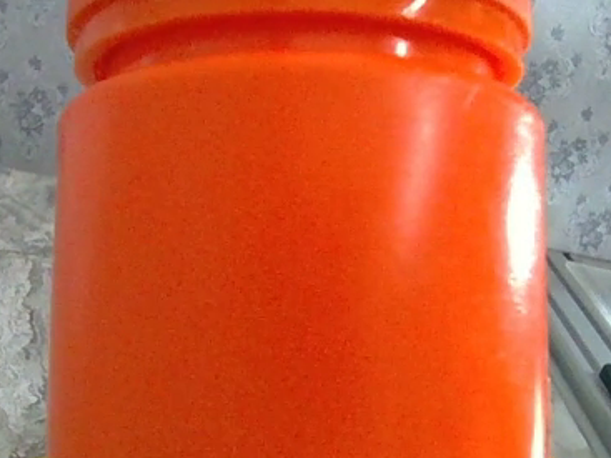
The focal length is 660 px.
distance camera to the spot at pixel (478, 22)	59 millimetres.
the spot at pixel (37, 333) vs the spot at pixel (335, 262) closest	The spot at pixel (335, 262).
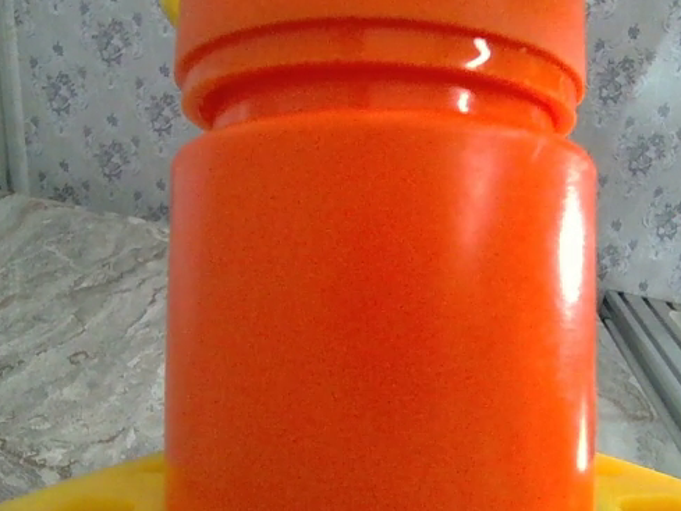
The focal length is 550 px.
distance camera to the spot at pixel (67, 206)	582 millimetres.
the spot at pixel (55, 203) vs the spot at pixel (478, 127) closest	The spot at pixel (478, 127).
